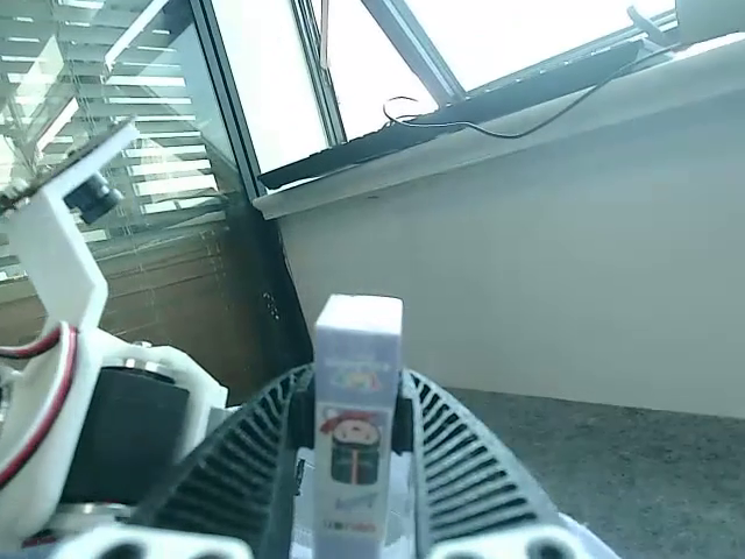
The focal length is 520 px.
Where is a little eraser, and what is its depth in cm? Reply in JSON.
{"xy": [359, 338], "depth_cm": 10.8}
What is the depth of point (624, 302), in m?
0.436
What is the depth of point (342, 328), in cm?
10.8
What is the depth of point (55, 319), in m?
0.141
